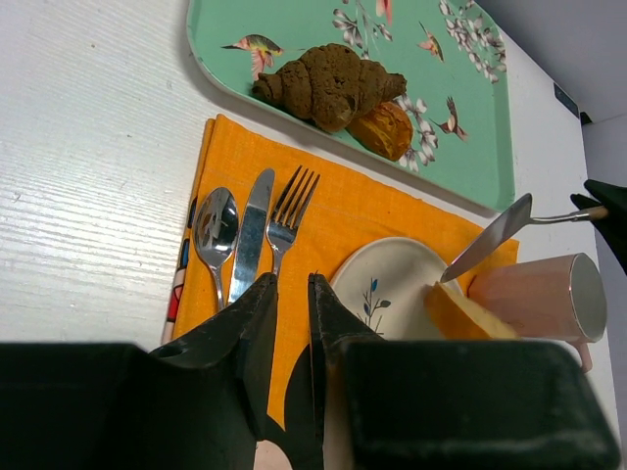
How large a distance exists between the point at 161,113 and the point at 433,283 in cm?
29.3

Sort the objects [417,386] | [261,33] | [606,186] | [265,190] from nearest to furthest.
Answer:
[417,386], [265,190], [261,33], [606,186]

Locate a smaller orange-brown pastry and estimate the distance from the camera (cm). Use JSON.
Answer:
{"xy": [384, 127], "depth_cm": 36.0}

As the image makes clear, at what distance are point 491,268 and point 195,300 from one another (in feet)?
1.123

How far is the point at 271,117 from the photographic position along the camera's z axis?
31.6 centimetres

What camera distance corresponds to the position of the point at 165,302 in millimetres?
245

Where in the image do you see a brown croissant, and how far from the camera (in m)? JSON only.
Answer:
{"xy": [328, 83], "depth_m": 0.298}

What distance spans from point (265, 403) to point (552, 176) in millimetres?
694

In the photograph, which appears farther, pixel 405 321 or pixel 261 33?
pixel 405 321

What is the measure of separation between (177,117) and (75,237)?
0.349 feet

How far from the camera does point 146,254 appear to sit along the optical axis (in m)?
0.243

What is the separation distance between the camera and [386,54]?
1.379 ft

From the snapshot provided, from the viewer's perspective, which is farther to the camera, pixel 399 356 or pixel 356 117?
pixel 356 117

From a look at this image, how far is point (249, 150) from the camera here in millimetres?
294

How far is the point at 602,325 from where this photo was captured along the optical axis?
14.54 inches

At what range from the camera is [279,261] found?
0.975 ft

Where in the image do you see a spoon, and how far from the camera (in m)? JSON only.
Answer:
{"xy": [216, 230], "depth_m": 0.252}

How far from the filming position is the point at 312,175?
0.306 metres

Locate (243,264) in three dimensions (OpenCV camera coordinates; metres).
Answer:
(-0.045, 0.019, 0.279)

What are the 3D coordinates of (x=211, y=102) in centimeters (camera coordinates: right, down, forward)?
(-7.1, -10.2, 28.7)
